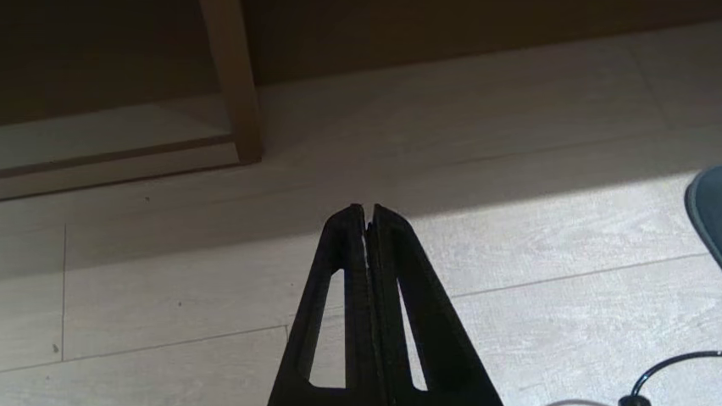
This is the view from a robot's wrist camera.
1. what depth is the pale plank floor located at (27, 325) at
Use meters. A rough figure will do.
The pale plank floor located at (27, 325) sits about 0.68 m away.
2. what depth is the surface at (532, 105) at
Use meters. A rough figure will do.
The surface at (532, 105) sits about 0.89 m away.
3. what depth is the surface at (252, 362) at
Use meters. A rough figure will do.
The surface at (252, 362) sits about 0.68 m away.
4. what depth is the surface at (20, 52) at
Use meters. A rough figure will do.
The surface at (20, 52) sits about 0.79 m away.
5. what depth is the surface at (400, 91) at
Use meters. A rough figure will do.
The surface at (400, 91) sits about 0.89 m away.
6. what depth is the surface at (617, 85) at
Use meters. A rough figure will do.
The surface at (617, 85) sits about 0.91 m away.
